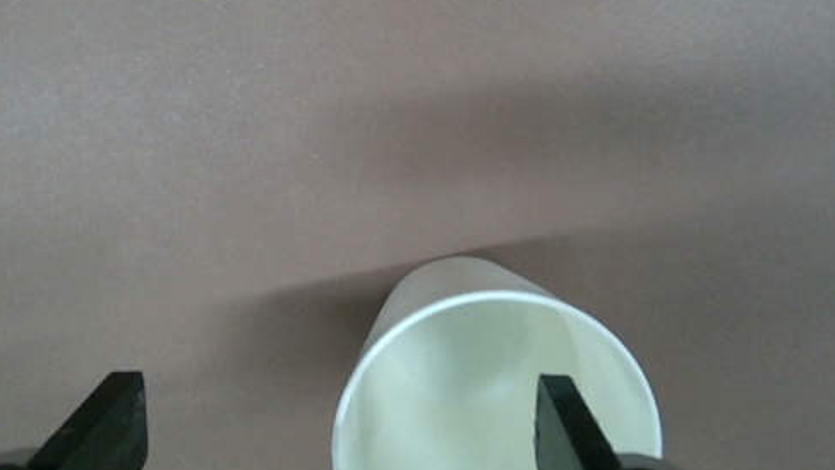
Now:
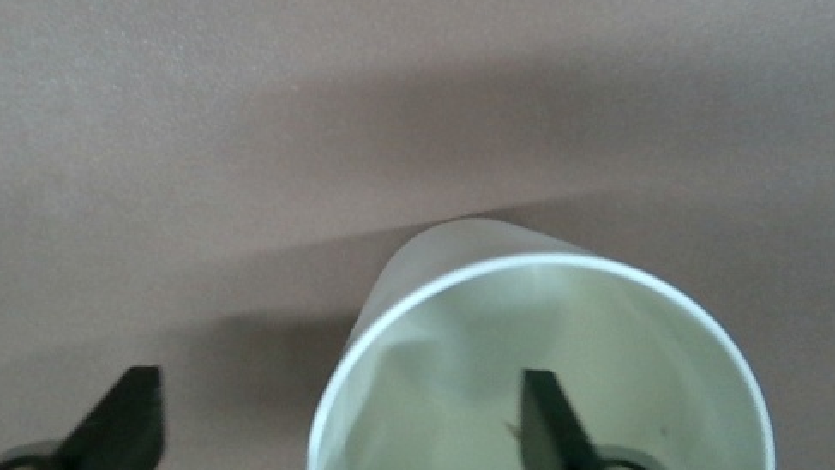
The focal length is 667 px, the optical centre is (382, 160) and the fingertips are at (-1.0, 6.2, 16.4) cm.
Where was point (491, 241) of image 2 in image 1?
[474, 277]
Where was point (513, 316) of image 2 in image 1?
[493, 338]
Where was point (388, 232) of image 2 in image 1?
[389, 269]
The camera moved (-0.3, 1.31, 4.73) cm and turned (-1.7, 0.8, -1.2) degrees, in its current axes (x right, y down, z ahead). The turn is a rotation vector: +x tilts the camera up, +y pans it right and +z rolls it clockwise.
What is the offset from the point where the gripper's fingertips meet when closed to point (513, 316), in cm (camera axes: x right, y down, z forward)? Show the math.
In image 1: (493, 338)
Lens distortion: small
Without the rotation = (493, 338) rotated by (1.7, -0.8, 1.2) degrees = (479, 319)
Disparity in x = 479 - 513 = -34 px
Pixels from centre = 479 - 382 = 97 px
Depth = (focal length · move right - pixels from centre · move ahead) / disparity = (667 · (-0.3) - 97 · 4.73) / (-34) = (-200.1 - 458.81) / (-34) = -658.91 / (-34) = 19.4 cm
Right of the camera = (x - centre x) · depth / focal length = (513 - 382) · 19.4 / 667 = 3.8 cm
Down from the camera = (y - centre y) · depth / focal length = (316 - 160) · 19.4 / 667 = 4.5 cm
From the fingertips = (right, down, depth) - fingertips = (3.8, 4.5, 19.4) - (-1.0, 6.2, 16.4) = (4.8, -1.7, 3.0) cm
Would closing now pinch that exact spot? no
